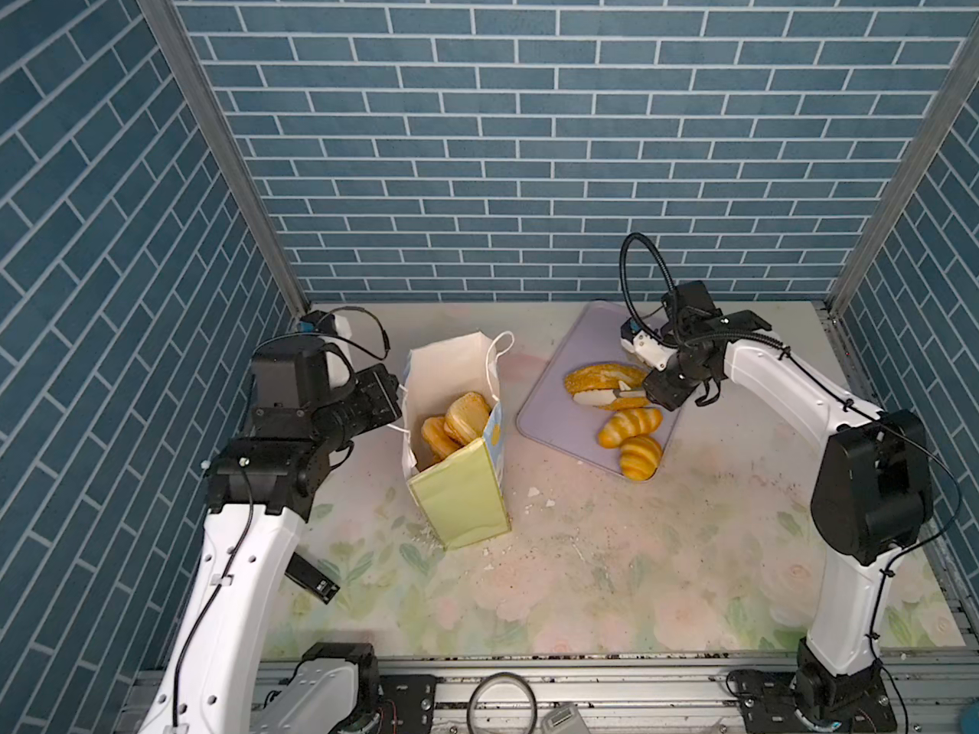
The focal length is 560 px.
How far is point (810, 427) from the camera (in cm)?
57.3
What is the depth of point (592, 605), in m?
0.841
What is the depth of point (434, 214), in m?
1.111
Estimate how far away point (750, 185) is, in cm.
106.2
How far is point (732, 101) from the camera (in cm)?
93.3
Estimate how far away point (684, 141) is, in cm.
99.2
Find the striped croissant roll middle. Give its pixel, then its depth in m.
(618, 426), 1.003 m
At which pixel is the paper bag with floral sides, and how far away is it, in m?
(451, 402), 0.850 m
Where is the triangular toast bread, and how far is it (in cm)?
(465, 421), 82.3 cm
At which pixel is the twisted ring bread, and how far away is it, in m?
(437, 442), 0.834 m
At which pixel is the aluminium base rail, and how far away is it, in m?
(652, 724), 0.740 m
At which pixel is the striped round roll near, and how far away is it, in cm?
(640, 455), 95.1 cm
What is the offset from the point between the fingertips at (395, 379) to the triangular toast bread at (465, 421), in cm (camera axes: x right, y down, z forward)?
8.0, 6.5, 8.4
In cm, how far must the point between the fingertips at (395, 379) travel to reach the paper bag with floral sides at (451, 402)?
13.0
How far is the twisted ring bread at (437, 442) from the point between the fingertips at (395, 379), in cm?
14.0
